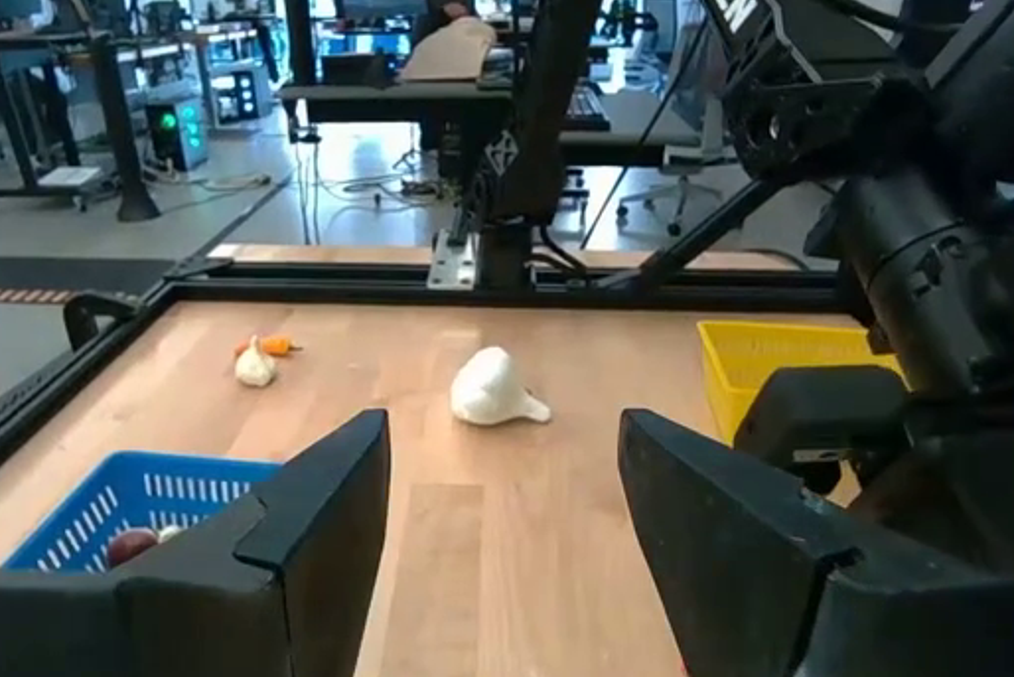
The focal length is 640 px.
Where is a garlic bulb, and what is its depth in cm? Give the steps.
Location: (494, 399)
Edge pixels: (496, 347), (501, 420)
Size in the image = √((501 - 496)² + (420 - 347)²) = 73 px
True size ≈ 5.5 cm
Depth = focal length × true size / size in the image = 640 × 5.5 / 73 = 48.2 cm
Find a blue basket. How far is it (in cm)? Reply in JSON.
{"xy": [152, 490], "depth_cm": 37.9}
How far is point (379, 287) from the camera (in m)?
0.695
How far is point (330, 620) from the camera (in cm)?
7.3
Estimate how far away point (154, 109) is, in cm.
423.8
